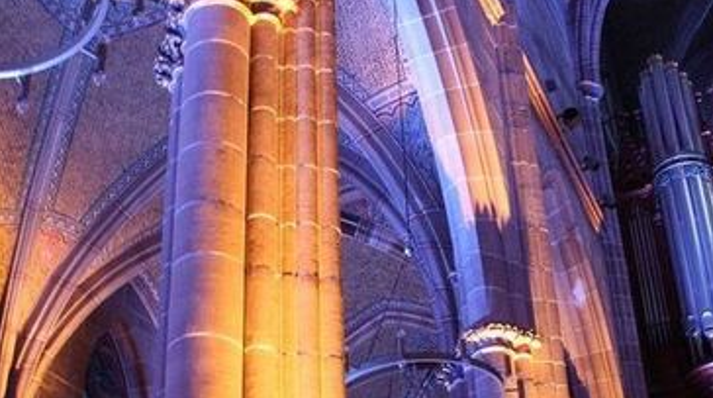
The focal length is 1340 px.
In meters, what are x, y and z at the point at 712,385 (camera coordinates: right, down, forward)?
(4.59, 2.40, 17.04)

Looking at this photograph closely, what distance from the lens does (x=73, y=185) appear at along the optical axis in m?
16.5

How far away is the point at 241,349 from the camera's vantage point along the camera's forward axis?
683cm

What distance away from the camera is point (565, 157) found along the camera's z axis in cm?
1588

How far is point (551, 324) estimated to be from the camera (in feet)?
38.4

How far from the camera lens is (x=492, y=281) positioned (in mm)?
11494

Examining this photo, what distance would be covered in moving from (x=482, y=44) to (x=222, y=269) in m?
6.67

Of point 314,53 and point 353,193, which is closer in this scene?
point 314,53

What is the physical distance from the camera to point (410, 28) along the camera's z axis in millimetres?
12776

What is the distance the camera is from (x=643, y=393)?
16105mm

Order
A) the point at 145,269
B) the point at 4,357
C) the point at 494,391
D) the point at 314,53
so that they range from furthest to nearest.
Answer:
the point at 145,269 > the point at 4,357 > the point at 494,391 > the point at 314,53

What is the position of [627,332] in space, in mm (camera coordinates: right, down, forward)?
(3442, 1687, 16846)

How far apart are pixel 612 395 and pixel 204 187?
9340 mm

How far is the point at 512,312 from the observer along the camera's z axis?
11323 mm

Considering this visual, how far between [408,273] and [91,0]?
7.20 metres

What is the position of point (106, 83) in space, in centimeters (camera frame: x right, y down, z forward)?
(-288, -133, 1581)

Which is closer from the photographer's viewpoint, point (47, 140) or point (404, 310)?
point (47, 140)

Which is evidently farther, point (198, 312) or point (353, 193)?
point (353, 193)

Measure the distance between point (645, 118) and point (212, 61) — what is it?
45.4 feet

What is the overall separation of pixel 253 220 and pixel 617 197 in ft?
43.8

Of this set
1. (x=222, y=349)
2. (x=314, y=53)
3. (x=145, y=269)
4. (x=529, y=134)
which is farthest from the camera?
(x=145, y=269)

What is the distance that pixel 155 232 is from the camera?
1769 cm

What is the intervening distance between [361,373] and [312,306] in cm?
270
